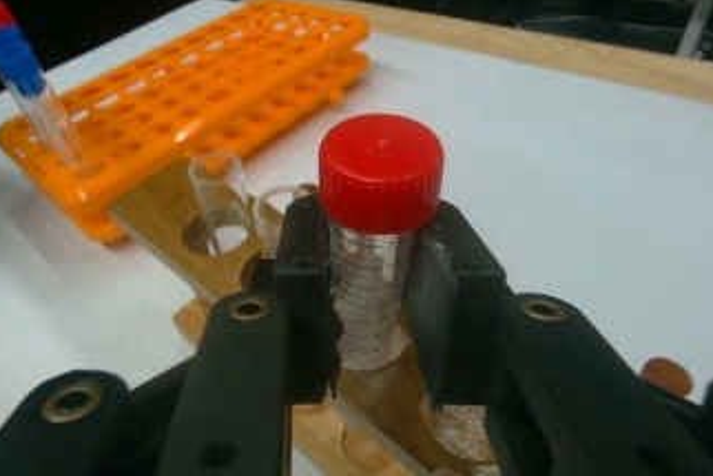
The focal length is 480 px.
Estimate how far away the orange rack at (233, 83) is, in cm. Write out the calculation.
Physical size ≈ 23.6 cm
Opposite edges: (42, 190), (367, 29)
Size in pixels = √((367 − 42)² + (190 − 29)²) = 363 px
Depth = focal length × physical size ÷ size in pixels = 480 × 23.6 ÷ 363 = 31.2 cm
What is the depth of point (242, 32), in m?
0.377
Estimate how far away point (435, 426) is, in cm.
8.9
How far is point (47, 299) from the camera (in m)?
0.257
